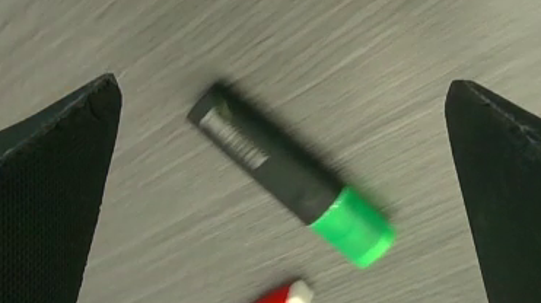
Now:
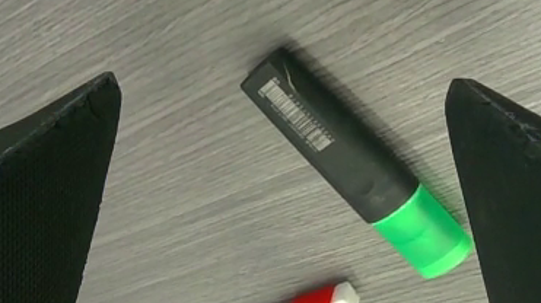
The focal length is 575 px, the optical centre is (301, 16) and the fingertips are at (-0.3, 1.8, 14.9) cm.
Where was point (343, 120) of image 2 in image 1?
[275, 139]
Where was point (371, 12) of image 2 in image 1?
[287, 46]
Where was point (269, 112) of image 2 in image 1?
[213, 138]
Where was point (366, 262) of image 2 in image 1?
[315, 261]
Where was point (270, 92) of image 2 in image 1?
[210, 121]
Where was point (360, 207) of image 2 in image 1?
[298, 212]
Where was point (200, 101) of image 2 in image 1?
[156, 134]
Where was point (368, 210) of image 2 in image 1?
[304, 214]
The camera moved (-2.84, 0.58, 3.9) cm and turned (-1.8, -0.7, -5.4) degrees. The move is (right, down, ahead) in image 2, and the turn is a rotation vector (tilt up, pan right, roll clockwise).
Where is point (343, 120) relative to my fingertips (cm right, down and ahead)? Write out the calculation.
Match in image 1: (275, 139)
Lens distortion: small
Without the rotation = (275, 139) rotated by (1.8, 0.7, 5.4) degrees = (272, 118)
Parallax in x = 272 − 343 = -71 px
Pixels from centre = 272 − 301 = -29 px
Depth = (focal length × move right − pixels from centre × move ahead) / parallax = (575 × (-2.84) − (-29) × 3.9) / (-71) = (-1633 − (-113.1)) / (-71) = -1519.9 / (-71) = 21.4 cm
Right of the camera = (x − centre x) × depth / focal length = (343 − 301) × 21.4 / 575 = 1.6 cm
Down from the camera = (y − centre y) × depth / focal length = (120 − 16) × 21.4 / 575 = 3.9 cm
From the fingertips = (right, down, depth) − fingertips = (1.6, 3.9, 21.4) − (-0.3, 1.8, 14.9) = (1.9, 2.1, 6.5) cm
Would closing now pinch that exact spot? no
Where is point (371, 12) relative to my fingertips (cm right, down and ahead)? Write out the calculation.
Match in image 1: (287, 46)
Lens distortion: small
Without the rotation = (287, 46) rotated by (1.8, 0.7, 5.4) degrees = (292, 27)
Parallax in x = 292 − 371 = -79 px
Pixels from centre = 292 − 301 = -9 px
Depth = (focal length × move right − pixels from centre × move ahead) / parallax = (575 × (-2.84) − (-9) × 3.9) / (-79) = (-1633 − (-35.1)) / (-79) = -1597.9 / (-79) = 20.2 cm
Right of the camera = (x − centre x) × depth / focal length = (371 − 301) × 20.2 / 575 = 2.5 cm
Down from the camera = (y − centre y) × depth / focal length = (12 − 16) × 20.2 / 575 = -0.1 cm
From the fingertips = (right, down, depth) − fingertips = (2.5, -0.1, 20.2) − (-0.3, 1.8, 14.9) = (2.8, -1.9, 5.3) cm
Would closing now pinch that exact spot? no
